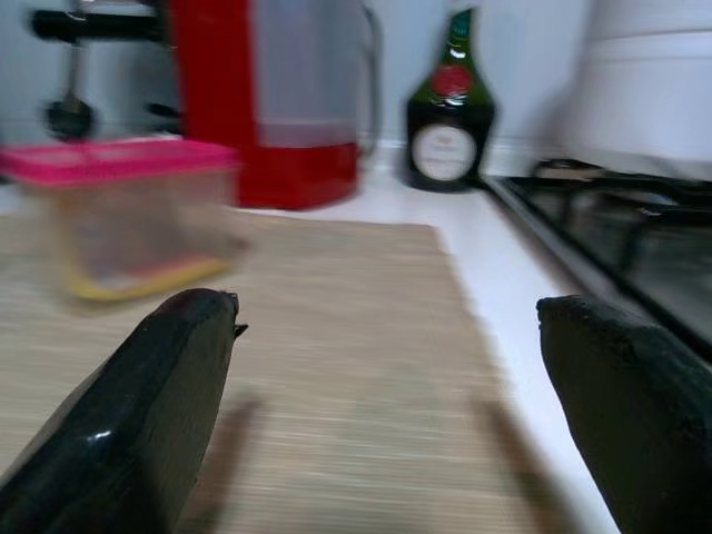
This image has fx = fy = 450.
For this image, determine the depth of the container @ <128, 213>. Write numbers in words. Twenty centimetres
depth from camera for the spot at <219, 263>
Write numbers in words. Twenty-four centimetres
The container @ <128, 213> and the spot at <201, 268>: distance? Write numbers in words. Five centimetres
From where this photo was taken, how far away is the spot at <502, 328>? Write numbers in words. Twenty centimetres
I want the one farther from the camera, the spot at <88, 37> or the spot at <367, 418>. The spot at <88, 37>
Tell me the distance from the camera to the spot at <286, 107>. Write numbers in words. Thirty-six centimetres
